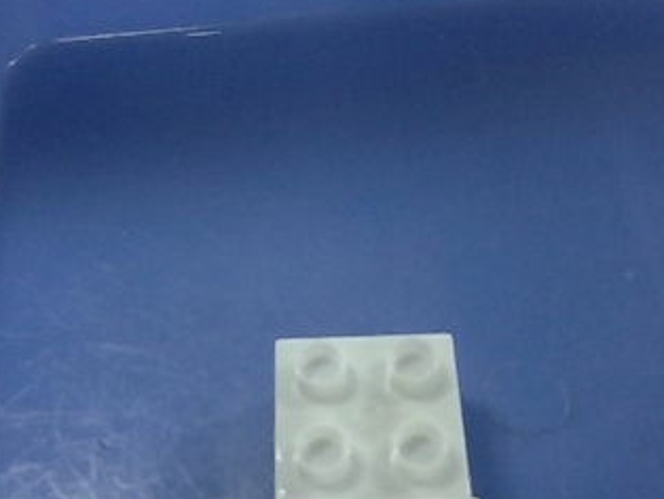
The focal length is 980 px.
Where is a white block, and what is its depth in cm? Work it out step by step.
Position in the image: (366, 404)
Edge pixels: (275, 421), (459, 414)
Span in pixels = sqrt((459 - 275)^2 + (421 - 414)^2) = 184 px
Real span ≈ 3.2 cm
Depth = focal length * real span / span in pixels = 980 * 3.2 / 184 = 17.0 cm
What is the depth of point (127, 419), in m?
0.193
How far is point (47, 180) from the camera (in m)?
0.229
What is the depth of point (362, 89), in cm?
24.2
